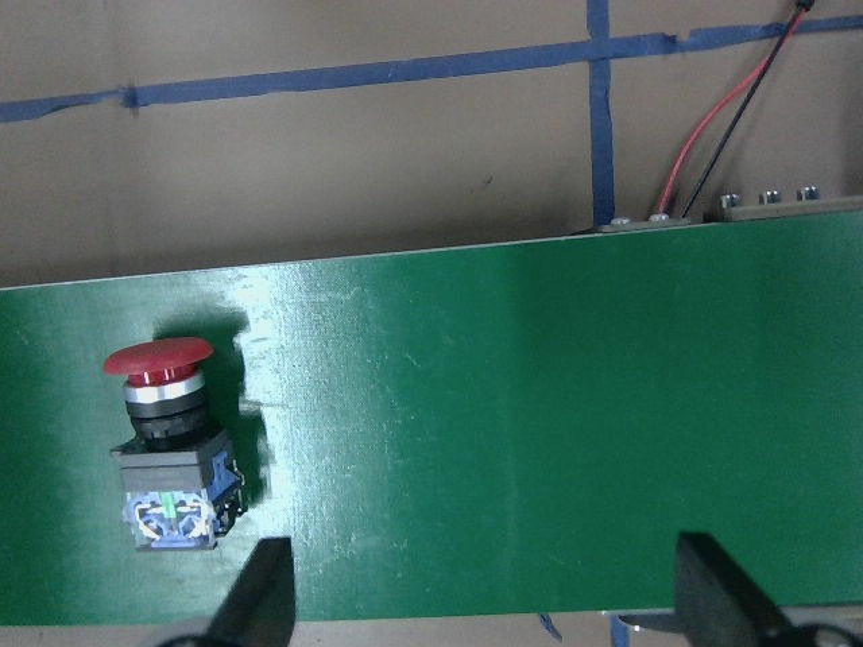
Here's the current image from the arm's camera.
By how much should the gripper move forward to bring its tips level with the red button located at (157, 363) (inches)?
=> 3.3 in
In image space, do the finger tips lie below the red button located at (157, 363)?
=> yes
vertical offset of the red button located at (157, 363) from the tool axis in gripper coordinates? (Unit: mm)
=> up by 33 mm
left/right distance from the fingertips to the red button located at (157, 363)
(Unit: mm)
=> left by 118 mm
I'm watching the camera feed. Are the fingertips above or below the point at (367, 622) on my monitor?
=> above
